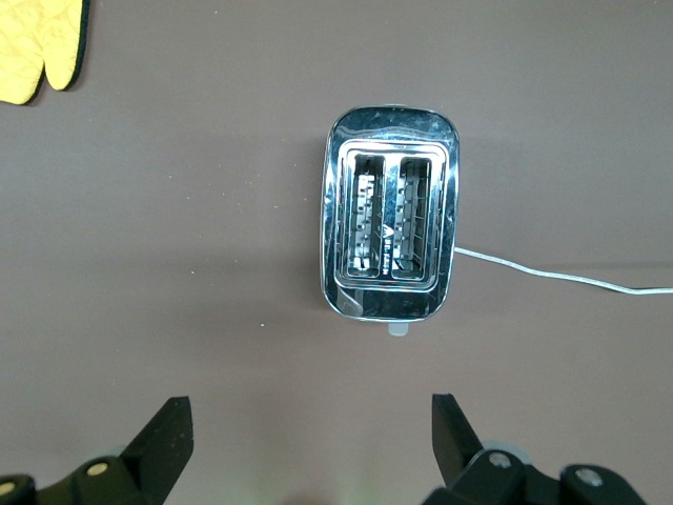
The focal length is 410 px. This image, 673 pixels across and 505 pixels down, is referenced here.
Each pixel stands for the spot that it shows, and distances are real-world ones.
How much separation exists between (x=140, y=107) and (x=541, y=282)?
2.255ft

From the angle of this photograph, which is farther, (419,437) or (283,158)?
(419,437)

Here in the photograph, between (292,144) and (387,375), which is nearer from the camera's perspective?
(292,144)

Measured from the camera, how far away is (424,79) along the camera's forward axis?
607mm

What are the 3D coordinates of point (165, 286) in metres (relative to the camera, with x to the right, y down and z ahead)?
(-0.286, 0.054, 0.669)

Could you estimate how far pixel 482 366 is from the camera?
2.176ft

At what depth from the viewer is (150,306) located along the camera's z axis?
26.56 inches

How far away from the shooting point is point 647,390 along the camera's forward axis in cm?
65.4

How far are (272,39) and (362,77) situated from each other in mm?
146

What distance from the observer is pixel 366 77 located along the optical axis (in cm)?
61.1

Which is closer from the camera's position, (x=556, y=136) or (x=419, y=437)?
(x=556, y=136)

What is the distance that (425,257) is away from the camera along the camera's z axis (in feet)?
1.560

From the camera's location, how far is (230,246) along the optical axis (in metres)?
0.655

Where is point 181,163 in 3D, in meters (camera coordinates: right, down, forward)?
(-0.249, -0.143, 0.641)

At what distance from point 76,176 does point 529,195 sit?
0.719m

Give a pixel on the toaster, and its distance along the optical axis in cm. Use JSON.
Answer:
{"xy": [391, 226], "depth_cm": 46.6}

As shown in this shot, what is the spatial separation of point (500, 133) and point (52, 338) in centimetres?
80.8

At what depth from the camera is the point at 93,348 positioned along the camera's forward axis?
689mm
